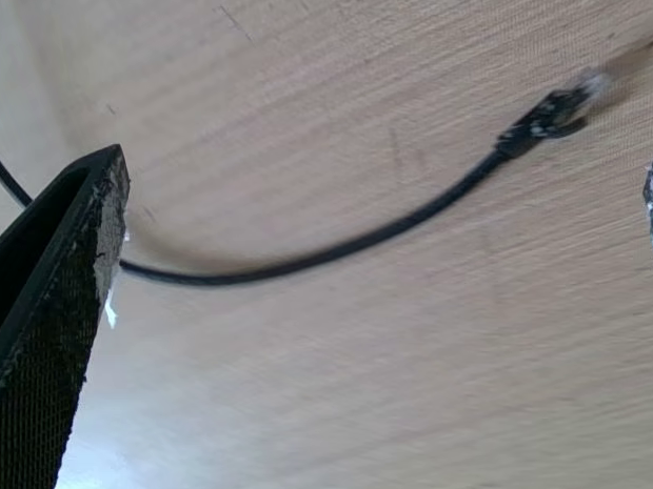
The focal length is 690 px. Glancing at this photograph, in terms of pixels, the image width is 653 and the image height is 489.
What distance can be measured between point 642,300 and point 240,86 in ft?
0.548

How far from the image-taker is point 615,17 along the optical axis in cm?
22.3

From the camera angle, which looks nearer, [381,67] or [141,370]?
[381,67]

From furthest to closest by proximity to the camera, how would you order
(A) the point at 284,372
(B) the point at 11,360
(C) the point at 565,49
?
(A) the point at 284,372
(C) the point at 565,49
(B) the point at 11,360

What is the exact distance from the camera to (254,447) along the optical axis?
28.3 centimetres

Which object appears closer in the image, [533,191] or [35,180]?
[533,191]

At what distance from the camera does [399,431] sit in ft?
0.854

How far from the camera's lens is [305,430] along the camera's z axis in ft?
0.901

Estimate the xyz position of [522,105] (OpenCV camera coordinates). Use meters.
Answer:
(0.067, -0.048, 0.236)

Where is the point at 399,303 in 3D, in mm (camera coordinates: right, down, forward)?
(26, 21, 257)

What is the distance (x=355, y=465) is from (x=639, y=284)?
0.403 ft

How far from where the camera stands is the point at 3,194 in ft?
1.054

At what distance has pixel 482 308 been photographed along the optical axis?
9.69 inches

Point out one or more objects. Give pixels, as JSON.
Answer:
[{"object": "ethernet cable", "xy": [556, 111]}]

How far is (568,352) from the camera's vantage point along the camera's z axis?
0.776 ft

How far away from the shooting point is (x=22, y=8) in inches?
12.16

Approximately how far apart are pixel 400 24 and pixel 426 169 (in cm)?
5.4
